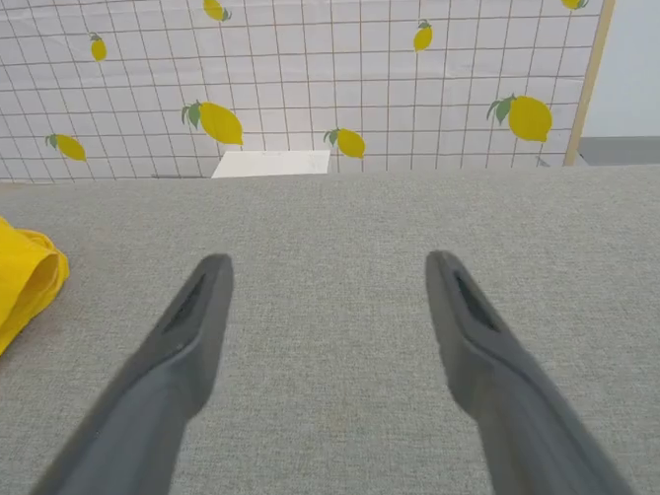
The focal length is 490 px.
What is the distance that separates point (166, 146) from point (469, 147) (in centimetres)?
60.3

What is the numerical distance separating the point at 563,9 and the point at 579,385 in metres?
0.746

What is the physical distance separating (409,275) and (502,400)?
239 millimetres

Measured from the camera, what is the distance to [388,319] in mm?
281

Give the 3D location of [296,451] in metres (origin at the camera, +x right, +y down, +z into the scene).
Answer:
(-0.016, 0.093, 0.222)

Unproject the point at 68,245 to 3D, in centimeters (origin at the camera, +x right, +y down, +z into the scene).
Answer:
(-20.1, -0.2, 36.1)

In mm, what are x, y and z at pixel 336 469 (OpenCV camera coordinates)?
(3, 98, 214)

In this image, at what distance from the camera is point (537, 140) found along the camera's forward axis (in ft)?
3.015

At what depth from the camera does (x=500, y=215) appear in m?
0.366

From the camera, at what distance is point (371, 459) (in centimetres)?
21.7

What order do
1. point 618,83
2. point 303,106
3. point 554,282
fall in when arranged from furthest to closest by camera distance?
point 618,83 → point 303,106 → point 554,282

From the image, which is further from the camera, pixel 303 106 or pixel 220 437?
pixel 303 106

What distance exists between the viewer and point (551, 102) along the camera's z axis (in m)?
0.872

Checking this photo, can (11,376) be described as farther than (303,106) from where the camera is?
No

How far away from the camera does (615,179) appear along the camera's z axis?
41.5 cm

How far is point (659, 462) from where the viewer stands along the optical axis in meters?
0.211

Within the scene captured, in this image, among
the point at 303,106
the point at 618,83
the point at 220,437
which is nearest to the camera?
the point at 220,437

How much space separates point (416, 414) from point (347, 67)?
0.737 meters

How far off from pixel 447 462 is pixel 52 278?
0.239 m

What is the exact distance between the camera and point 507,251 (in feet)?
1.072

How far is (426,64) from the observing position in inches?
33.17

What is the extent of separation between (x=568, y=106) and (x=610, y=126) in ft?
0.953

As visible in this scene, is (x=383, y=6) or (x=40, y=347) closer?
(x=40, y=347)
